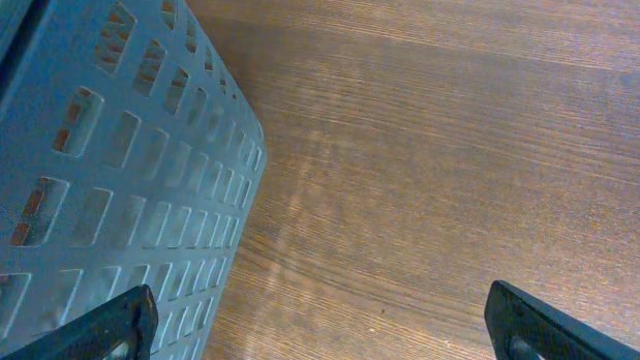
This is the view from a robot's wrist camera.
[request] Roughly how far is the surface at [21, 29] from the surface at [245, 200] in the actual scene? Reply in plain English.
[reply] Roughly 10.0 inches in a straight line.
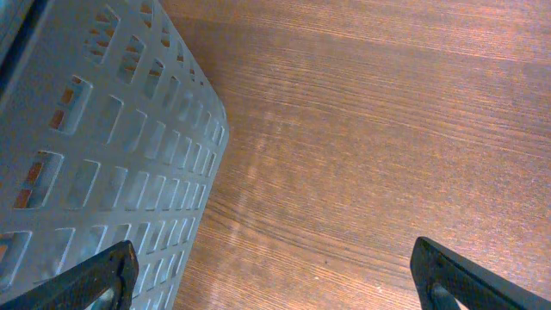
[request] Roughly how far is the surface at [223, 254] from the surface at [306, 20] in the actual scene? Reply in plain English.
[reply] Roughly 12.9 inches in a straight line.
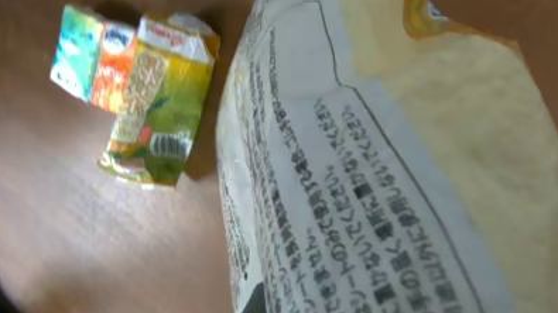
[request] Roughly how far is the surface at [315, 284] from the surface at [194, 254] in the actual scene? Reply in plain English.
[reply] Roughly 13.9 inches in a straight line.
